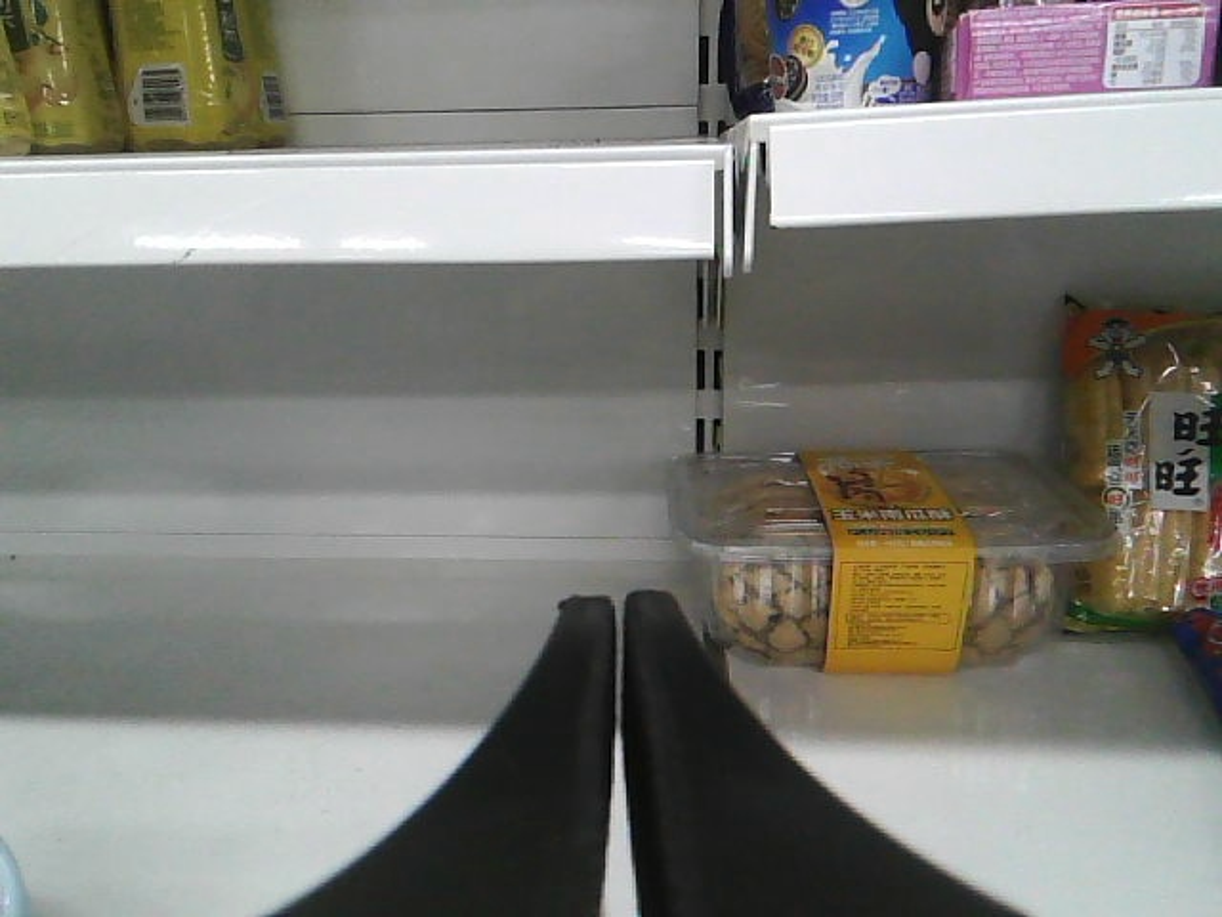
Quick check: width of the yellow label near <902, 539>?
2.8 inches
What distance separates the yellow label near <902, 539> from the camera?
19.5 inches
